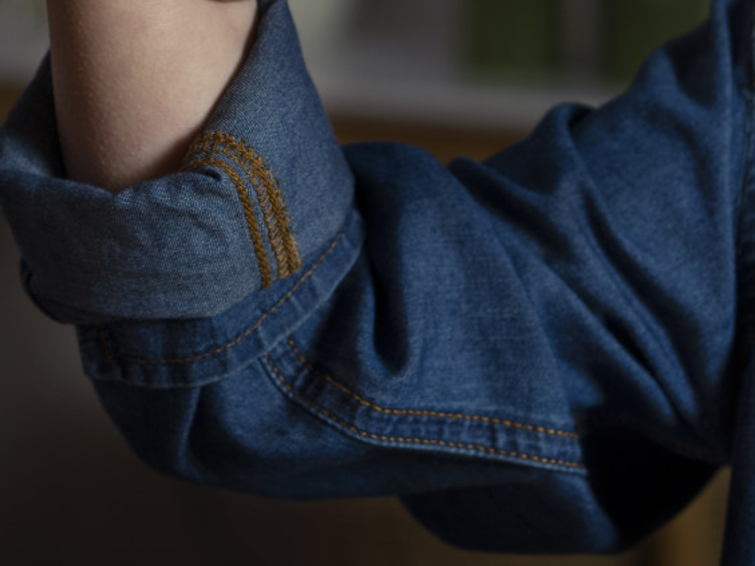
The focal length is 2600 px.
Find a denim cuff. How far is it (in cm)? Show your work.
Location: (188, 214)
Opposite edges: (24, 258), (342, 159)
Apparent size = √((342 - 24)² + (258 - 159)²) = 333 px
Actual size ≈ 10.6 cm
Depth = focal length × actual size / apparent size = 2600 × 10.6 / 333 = 82.8 cm
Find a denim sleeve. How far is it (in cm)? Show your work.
Location: (415, 296)
Opposite edges: (30, 283), (731, 309)
Apparent size = √((731 - 30)² + (309 - 283)²) = 701 px
Actual size ≈ 22.9 cm
Depth = focal length × actual size / apparent size = 2600 × 22.9 / 701 = 84.9 cm
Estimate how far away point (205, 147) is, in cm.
82.4
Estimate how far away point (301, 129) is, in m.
0.844
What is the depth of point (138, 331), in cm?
83.3
